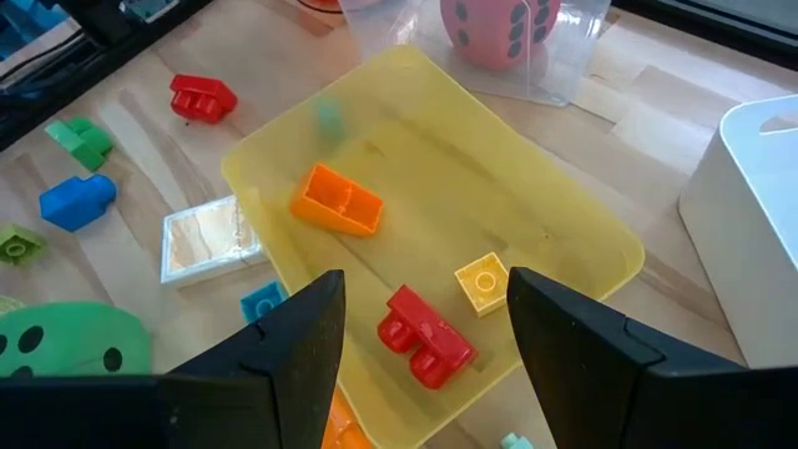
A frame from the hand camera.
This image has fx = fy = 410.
The z-distance from the camera to the orange block @ <333, 203> is 32cm.
For the fingers to line up with the small blue block @ <72, 203>, the hand should shift 32cm to the left.
With the gripper as reference, the orange block @ <333, 203> sits to the left.
The gap from the gripper tips to the red block @ <414, 326> is around 16cm.
